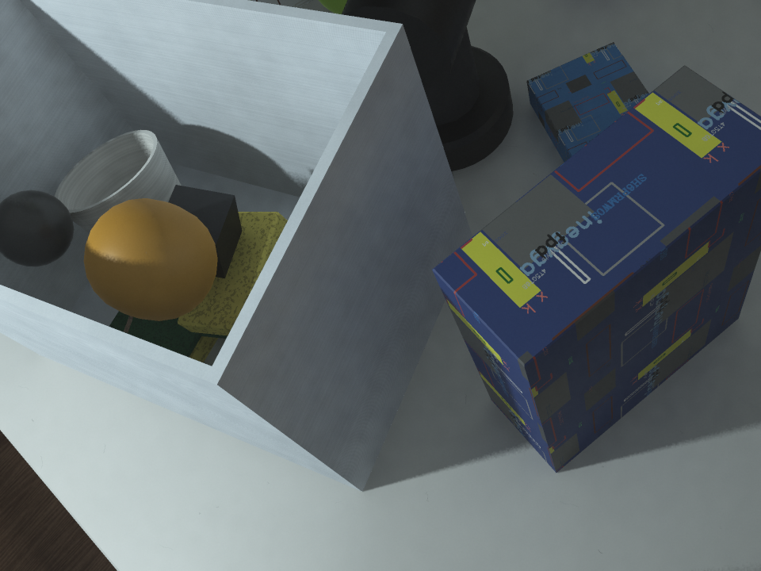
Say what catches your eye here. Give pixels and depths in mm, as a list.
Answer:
- box (613, 266): 338 mm

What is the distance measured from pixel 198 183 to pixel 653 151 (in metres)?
0.424

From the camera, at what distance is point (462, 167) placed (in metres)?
0.610

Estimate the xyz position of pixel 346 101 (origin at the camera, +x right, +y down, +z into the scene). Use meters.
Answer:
(-0.020, -0.110, 0.476)

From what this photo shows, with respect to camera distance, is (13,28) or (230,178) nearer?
(13,28)

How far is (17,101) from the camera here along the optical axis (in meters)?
0.554

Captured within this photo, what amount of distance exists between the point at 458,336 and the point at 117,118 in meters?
0.328

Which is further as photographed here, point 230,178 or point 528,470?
point 230,178

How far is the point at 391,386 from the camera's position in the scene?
522mm

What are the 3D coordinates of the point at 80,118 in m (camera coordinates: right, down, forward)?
(-0.229, -0.127, 0.608)

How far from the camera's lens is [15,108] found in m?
0.554

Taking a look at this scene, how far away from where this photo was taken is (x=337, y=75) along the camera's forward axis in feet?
1.489

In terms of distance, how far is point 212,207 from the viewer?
1.694 feet

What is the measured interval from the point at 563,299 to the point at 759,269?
251mm

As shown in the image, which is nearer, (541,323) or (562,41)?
(541,323)

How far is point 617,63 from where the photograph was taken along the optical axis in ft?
1.921

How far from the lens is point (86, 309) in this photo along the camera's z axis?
25.55 inches

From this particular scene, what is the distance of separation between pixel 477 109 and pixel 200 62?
0.206 metres
